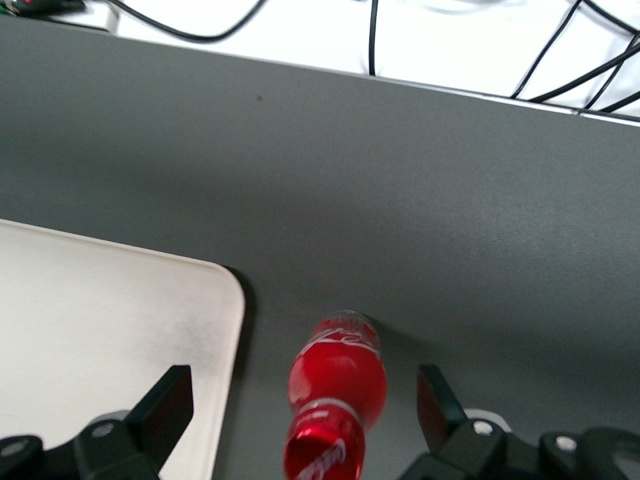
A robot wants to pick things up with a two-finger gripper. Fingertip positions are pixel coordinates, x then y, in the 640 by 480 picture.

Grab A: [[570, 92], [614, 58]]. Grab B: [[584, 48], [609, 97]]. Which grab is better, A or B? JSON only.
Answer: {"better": "B", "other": "slips"}

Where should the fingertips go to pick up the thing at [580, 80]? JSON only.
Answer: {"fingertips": [[578, 63], [598, 92]]}

